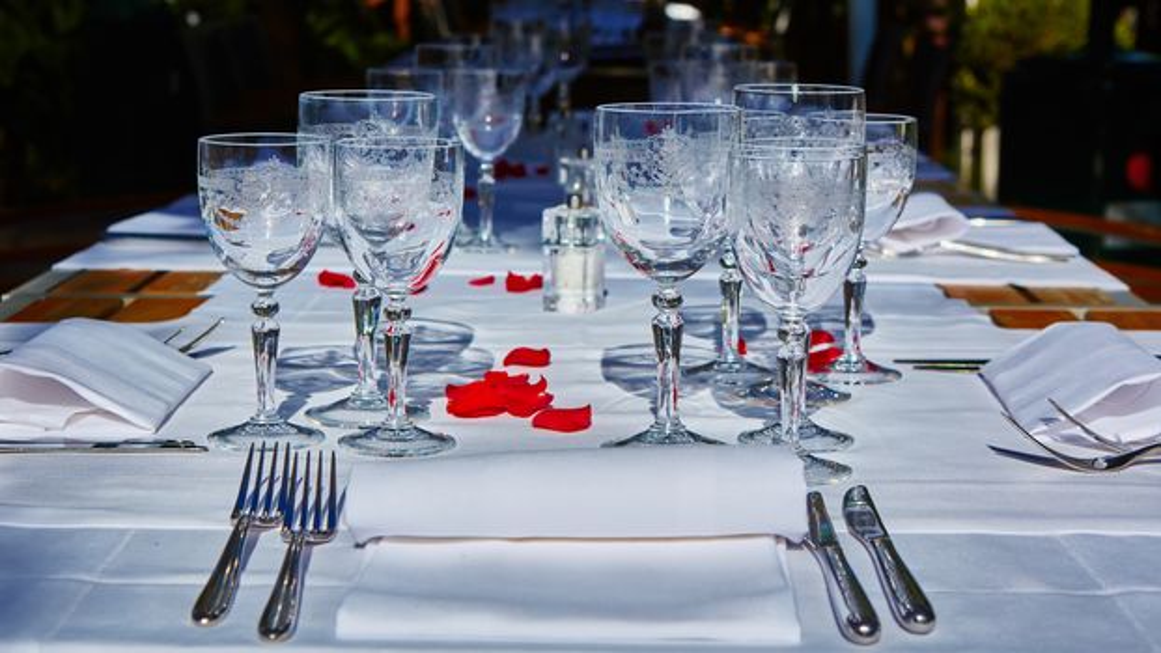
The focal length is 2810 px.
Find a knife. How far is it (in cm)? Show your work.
Pixel: (839, 577)
Edges: (807, 495), (867, 642)
Apparent size = √((867 - 807)² + (642 - 495)²) = 159 px
Physical size ≈ 8.0 cm
Depth = focal length · physical size / apparent size = 2810 · 8.0 / 159 = 141.4 cm
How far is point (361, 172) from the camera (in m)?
1.643
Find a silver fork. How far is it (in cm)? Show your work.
Pixel: (297, 540)
Edges: (273, 640), (321, 454)
Apparent size = √((321 - 273)² + (640 - 454)²) = 192 px
Physical size ≈ 9.9 cm
Depth = focal length · physical size / apparent size = 2810 · 9.9 / 192 = 144.9 cm
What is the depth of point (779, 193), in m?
1.592
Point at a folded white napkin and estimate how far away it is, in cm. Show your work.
Pixel: (575, 547)
Edges: (370, 555), (803, 532)
Apparent size = √((803 - 370)² + (555 - 532)²) = 434 px
Physical size ≈ 22.3 cm
Depth = focal length · physical size / apparent size = 2810 · 22.3 / 434 = 144.4 cm
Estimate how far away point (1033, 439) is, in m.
1.687
